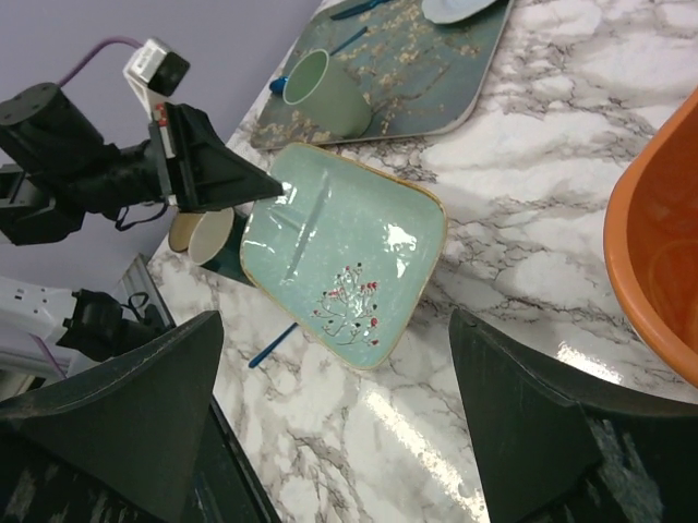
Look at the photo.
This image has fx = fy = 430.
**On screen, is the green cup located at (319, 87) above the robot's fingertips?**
yes

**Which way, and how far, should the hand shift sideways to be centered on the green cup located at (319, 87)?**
left: 30 millimeters

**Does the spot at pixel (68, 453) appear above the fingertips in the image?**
no

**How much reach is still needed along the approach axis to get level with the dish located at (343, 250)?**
151 millimeters

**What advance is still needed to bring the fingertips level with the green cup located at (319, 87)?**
402 millimeters

